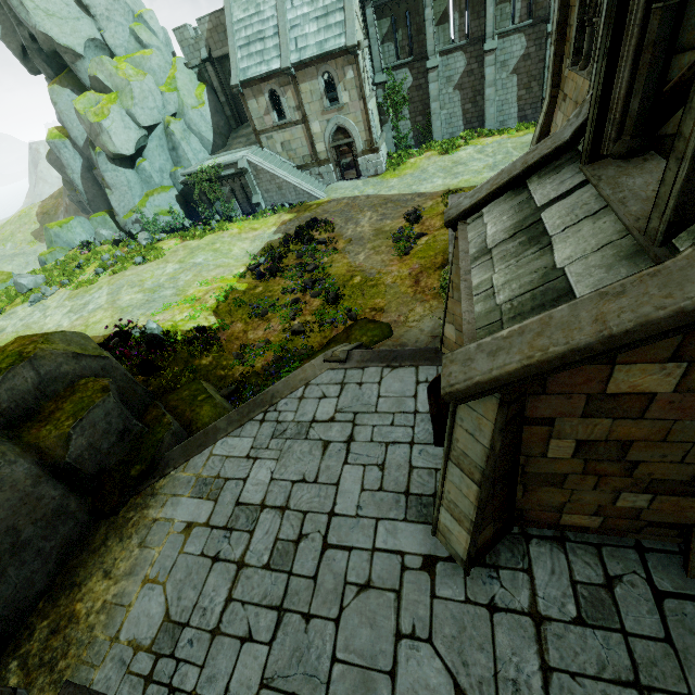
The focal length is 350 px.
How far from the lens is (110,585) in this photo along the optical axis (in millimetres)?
7152

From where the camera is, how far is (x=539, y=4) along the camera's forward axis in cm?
2145

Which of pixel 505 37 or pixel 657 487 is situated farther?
pixel 505 37

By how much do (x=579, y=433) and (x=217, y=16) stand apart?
3460 centimetres

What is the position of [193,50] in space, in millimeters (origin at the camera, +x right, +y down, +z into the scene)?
(-11794, -22796, 26672)

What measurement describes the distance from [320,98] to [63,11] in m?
18.3

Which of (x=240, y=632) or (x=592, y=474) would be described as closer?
(x=592, y=474)

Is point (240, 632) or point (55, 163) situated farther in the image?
point (55, 163)

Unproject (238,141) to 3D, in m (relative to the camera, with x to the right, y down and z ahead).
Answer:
(-8.74, -16.49, 27.84)

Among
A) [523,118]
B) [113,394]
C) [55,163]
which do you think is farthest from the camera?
[55,163]

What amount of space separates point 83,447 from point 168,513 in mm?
2643

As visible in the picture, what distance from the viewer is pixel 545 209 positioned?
4891mm

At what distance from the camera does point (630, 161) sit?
14.4ft

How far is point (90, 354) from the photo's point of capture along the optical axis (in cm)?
988

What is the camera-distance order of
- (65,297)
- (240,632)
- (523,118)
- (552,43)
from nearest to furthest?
(240,632) → (552,43) → (65,297) → (523,118)

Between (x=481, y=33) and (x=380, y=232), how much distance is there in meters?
16.7

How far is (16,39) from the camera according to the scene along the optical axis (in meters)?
28.3

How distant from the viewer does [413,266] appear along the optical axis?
14.9 m

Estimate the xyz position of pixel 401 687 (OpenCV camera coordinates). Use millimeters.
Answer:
(770, 4879, 4980)

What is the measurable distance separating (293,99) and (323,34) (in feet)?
12.8

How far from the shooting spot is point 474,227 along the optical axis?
6066mm

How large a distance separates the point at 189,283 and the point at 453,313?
50.5ft

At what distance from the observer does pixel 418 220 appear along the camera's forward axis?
17.9m
